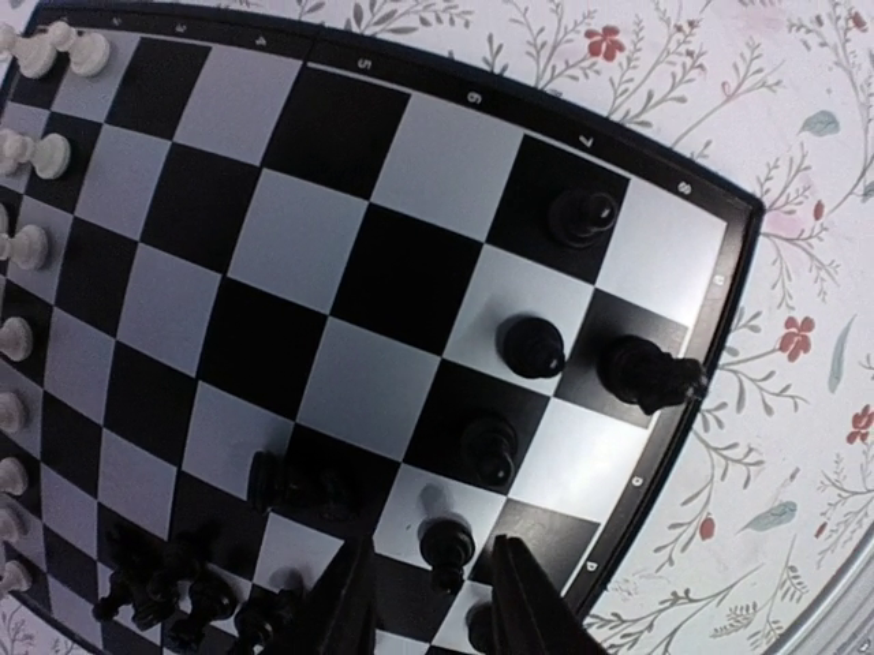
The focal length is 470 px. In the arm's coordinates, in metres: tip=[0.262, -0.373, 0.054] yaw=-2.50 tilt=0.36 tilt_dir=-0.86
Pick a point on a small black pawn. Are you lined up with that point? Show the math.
Small black pawn: pixel (447, 546)
Spot straight below the gripper: (437, 495)
Gap right in the image ≈ 0.003 m
Gap up in the image ≈ -0.013 m
Image right, in the arm's axes = (cos(yaw), sin(yaw)) = (cos(-2.50), sin(-2.50)) = (-0.801, -0.598)
Image up, in the arm's axes = (-sin(yaw), cos(yaw)) = (0.598, -0.801)
Move = gap right × image right + gap up × image up = 0.003 × (-0.801, -0.598) + (-0.013) × (0.598, -0.801) = (-0.010, 0.009) m
New position = tip + move = (0.262, -0.373) + (-0.010, 0.009) = (0.252, -0.364) m
Distance to move = √((-0.010)² + 0.009²) = 0.013 m
Lined up (within 0.02 m)? 0.013 < 0.02, so yes
